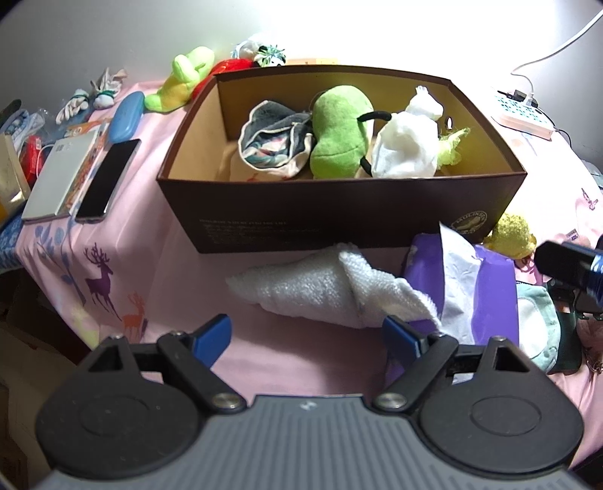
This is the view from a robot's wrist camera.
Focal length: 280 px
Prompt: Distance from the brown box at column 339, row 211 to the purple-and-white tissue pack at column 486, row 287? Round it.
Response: about 13 cm

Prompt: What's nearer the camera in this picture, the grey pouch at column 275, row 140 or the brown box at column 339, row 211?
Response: the brown box

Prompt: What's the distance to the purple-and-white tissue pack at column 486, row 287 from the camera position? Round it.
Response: about 18 cm

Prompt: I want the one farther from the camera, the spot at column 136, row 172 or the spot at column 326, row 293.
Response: the spot at column 136, row 172

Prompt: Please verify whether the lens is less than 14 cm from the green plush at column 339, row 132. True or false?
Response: false

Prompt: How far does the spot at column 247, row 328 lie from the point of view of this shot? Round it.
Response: about 24 cm

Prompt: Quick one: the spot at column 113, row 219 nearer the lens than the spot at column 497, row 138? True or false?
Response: false

